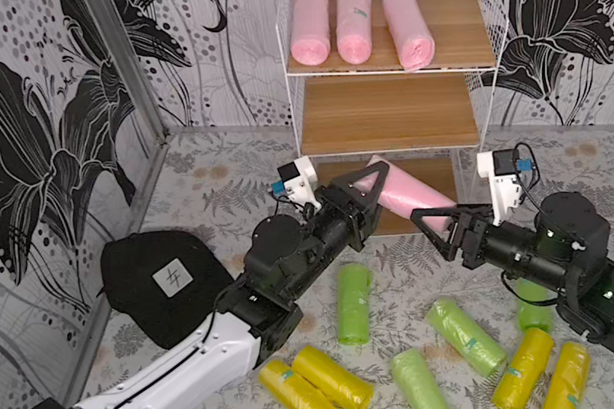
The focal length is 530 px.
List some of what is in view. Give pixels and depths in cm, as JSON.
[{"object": "black baseball cap", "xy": [149, 276], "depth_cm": 91.5}]
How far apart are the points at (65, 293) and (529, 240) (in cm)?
79.9
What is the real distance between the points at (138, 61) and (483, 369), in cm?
91.6
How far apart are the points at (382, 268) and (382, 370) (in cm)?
19.2
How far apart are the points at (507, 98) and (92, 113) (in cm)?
86.3
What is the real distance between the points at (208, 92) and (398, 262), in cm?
58.0
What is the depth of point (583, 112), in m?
1.24
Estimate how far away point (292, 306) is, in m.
0.61
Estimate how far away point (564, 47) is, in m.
1.11
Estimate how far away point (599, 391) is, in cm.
85.8
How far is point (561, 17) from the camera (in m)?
1.07
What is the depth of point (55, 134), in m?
0.89
